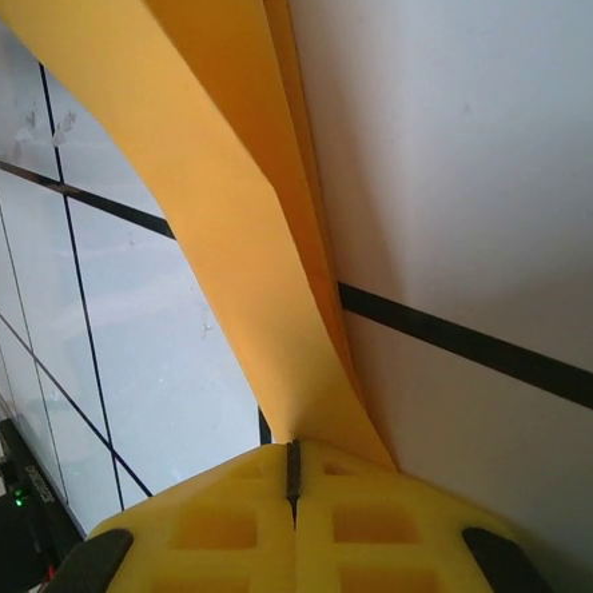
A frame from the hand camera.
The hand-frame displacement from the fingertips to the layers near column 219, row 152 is 12 millimetres to the left, 54 millimetres up and 12 millimetres forward.
